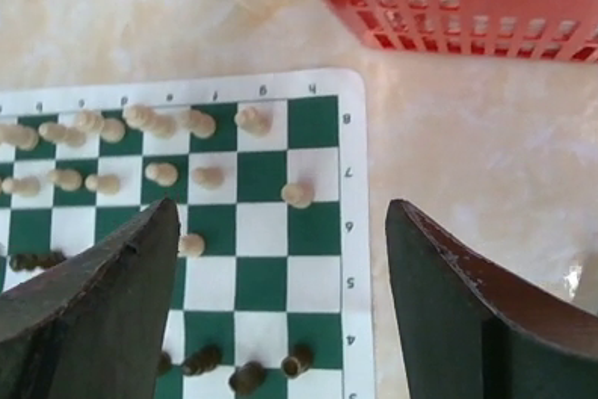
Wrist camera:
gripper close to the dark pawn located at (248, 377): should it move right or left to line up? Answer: Left.
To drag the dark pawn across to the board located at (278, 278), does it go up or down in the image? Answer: Up.
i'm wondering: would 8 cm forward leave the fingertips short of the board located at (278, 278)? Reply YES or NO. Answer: YES.
